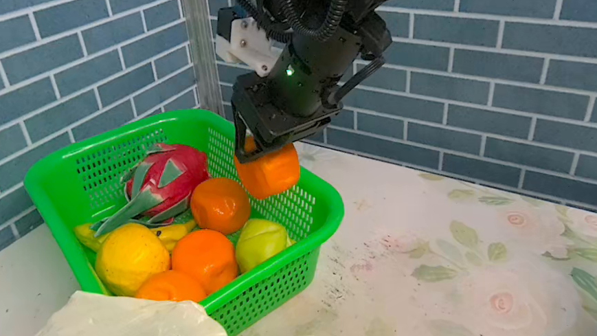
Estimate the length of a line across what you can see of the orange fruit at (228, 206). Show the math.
True span ~ 7.5 cm
Endpoints: (191, 206), (250, 206)
Span in the image = 250 - 191 = 59 px
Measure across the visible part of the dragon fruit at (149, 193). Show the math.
True span ~ 8.3 cm
Endpoints: (125, 178), (181, 214)
Span in the image = sqrt((181 - 125)**2 + (214 - 178)**2) = 67 px
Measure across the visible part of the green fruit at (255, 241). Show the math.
True span ~ 5.7 cm
Endpoints: (235, 254), (281, 225)
Span in the image = sqrt((281 - 235)**2 + (254 - 225)**2) = 54 px
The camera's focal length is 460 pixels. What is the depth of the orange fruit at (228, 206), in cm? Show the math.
Distance from the camera = focal length * true span / span in the image = 460 * 7.5 / 59 = 58.5 cm
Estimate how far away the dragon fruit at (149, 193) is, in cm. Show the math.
Distance from the camera = focal length * true span / span in the image = 460 * 8.3 / 67 = 57.0 cm
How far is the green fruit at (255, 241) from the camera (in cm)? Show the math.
Distance from the camera = focal length * true span / span in the image = 460 * 5.7 / 54 = 48.6 cm
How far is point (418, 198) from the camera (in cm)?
66.9
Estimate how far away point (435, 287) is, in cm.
53.1
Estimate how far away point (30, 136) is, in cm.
65.9
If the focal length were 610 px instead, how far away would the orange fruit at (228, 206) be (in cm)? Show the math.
Distance from the camera = focal length * true span / span in the image = 610 * 7.5 / 59 = 77.5 cm
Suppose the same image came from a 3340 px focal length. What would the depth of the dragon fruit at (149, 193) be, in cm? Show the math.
Distance from the camera = focal length * true span / span in the image = 3340 * 8.3 / 67 = 413.8 cm
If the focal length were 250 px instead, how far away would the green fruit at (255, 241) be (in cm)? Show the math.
Distance from the camera = focal length * true span / span in the image = 250 * 5.7 / 54 = 26.4 cm
